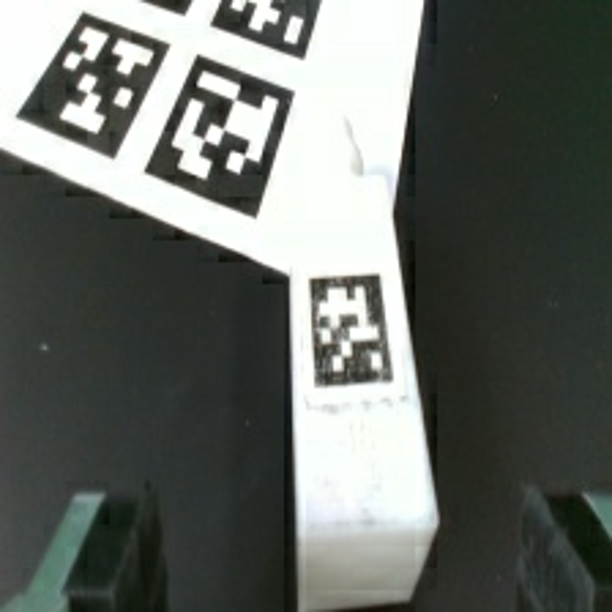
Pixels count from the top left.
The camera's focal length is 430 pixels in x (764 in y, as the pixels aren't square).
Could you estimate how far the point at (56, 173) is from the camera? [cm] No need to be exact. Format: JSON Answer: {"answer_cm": 17}
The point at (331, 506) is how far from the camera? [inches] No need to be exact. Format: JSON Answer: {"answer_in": 4}
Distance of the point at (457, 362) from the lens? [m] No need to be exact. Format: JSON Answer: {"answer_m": 0.15}
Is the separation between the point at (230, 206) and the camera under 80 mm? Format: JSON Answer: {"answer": false}
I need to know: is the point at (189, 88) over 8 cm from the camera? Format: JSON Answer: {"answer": true}
